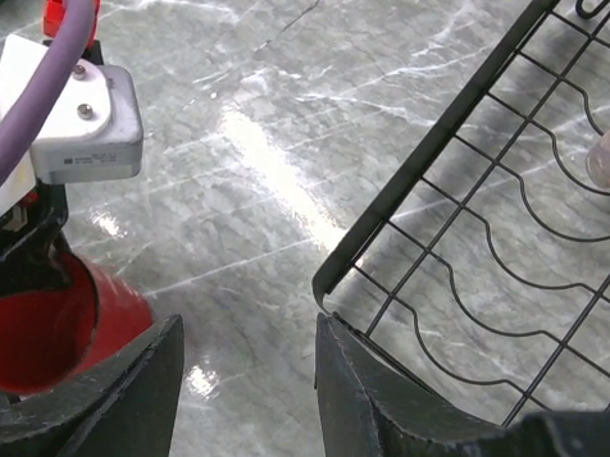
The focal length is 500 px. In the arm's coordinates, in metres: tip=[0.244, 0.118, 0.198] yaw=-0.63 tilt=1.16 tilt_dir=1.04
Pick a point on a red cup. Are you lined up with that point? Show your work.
Red cup: pixel (31, 339)
Where the gripper would land if lowered straight down: (321, 371)
Error right in the picture ≈ -0.194 m
Error up in the picture ≈ 0.020 m
Picture right, in the arm's axes = (cos(yaw), sin(yaw)) = (cos(-0.63), sin(-0.63)) = (0.808, -0.589)
Picture up, in the arm's axes = (-sin(yaw), cos(yaw)) = (0.589, 0.808)
Move = error right * picture right + error up * picture up = -0.194 * (0.808, -0.589) + 0.020 * (0.589, 0.808) = (-0.145, 0.130) m
Target = tip + move = (0.244, 0.118) + (-0.145, 0.130) = (0.099, 0.248) m
Distance to move = sqrt((-0.145)^2 + 0.130^2) = 0.195 m
Lined up (within 0.02 m)? 0.195 >= 0.02, so no
